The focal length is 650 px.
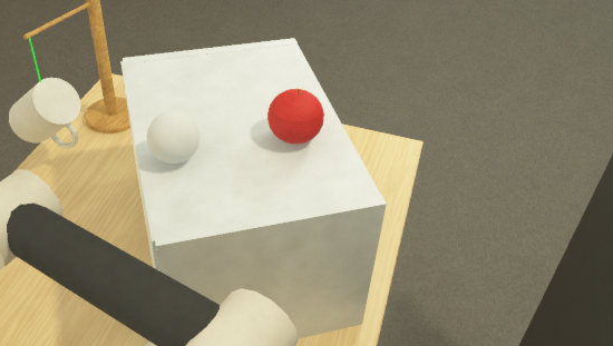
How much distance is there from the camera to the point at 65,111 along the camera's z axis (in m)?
1.083

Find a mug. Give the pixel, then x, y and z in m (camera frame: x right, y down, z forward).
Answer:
(46, 112), at (-0.428, -0.099, 1.059)

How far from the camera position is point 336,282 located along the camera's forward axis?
34.78 inches

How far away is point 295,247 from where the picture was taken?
80.8 cm

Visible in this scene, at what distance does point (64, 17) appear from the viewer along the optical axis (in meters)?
1.062

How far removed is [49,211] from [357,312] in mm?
457

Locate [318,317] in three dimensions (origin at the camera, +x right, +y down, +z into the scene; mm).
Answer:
(16, 204, 929)

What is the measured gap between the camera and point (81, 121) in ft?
4.198

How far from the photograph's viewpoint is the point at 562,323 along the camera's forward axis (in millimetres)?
1300

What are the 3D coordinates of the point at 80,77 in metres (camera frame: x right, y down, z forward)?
(-0.955, -0.405, 2.726)

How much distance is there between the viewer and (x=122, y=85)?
1378 mm

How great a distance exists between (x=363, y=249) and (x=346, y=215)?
0.080 metres

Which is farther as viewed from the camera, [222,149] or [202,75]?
[202,75]

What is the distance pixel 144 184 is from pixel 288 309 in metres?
0.262

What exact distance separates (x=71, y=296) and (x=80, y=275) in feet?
1.221

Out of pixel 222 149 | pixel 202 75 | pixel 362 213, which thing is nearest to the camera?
pixel 362 213

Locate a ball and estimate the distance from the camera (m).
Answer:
(173, 137), 0.788 m

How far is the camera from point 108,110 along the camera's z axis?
49.97 inches

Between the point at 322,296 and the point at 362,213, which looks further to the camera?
the point at 322,296
